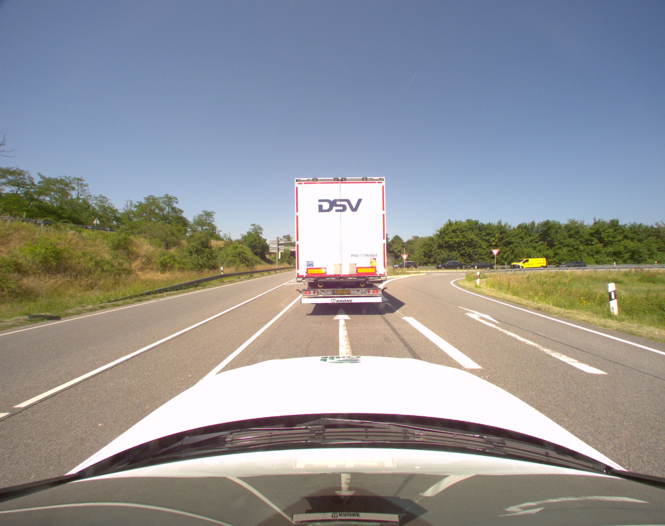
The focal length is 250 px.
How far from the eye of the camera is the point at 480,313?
725 cm

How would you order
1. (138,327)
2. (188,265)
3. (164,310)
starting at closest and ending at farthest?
(138,327)
(164,310)
(188,265)

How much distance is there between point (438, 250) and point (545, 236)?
26.7 metres

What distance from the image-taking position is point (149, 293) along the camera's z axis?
11815 millimetres

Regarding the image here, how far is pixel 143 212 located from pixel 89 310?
58796 millimetres

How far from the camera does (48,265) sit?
12647mm

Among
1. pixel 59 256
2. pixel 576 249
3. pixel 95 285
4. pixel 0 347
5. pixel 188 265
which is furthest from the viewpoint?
pixel 576 249

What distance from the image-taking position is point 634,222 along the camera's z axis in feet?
178

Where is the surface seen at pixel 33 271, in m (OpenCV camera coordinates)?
(-15.05, 0.47, 12.36)

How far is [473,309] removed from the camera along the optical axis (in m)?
8.00

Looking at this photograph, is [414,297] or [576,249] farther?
[576,249]

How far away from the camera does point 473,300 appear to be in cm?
1015

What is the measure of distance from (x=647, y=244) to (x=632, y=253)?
208 inches

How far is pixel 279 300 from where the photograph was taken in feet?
34.5

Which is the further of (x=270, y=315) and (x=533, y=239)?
(x=533, y=239)

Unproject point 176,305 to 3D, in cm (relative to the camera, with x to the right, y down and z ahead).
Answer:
(-611, 166, 946)

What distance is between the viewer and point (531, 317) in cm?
688

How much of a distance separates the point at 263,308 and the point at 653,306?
13.7 metres

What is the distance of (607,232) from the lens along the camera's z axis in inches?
1965

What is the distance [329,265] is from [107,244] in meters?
21.7

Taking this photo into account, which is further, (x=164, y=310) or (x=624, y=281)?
(x=624, y=281)

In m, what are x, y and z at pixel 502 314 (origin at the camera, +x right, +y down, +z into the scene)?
(4.75, 1.50, 7.15)

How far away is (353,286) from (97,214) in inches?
1892
